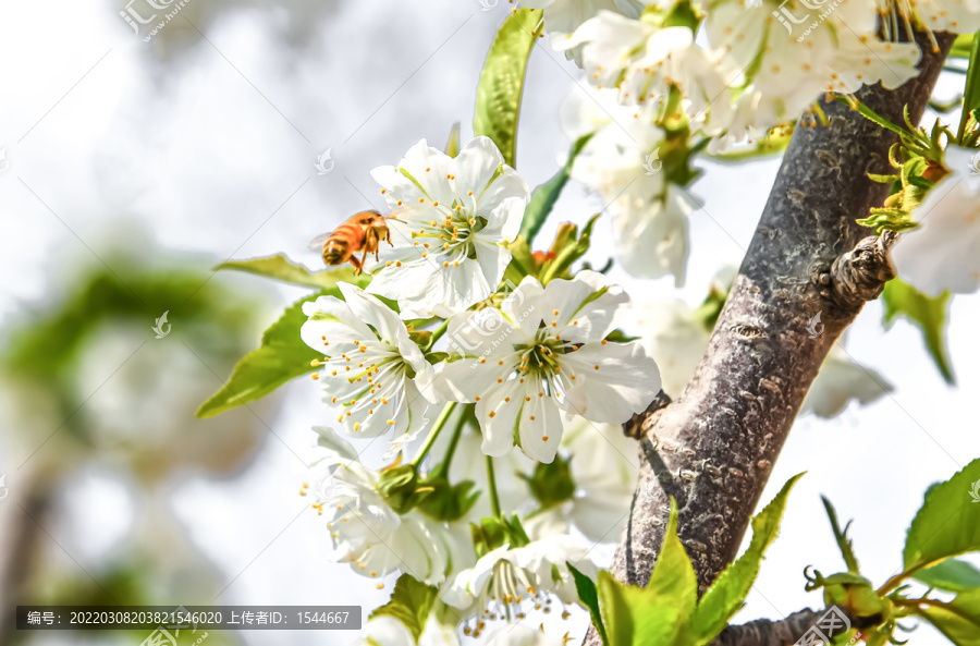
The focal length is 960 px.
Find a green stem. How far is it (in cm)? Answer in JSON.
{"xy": [450, 449], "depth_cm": 17.2}
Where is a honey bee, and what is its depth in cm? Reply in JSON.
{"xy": [354, 240], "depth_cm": 17.5}
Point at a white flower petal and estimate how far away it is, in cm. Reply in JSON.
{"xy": [611, 381], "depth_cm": 13.7}
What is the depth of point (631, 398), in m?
0.14
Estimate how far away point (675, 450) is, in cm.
14.2
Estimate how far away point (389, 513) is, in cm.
15.2
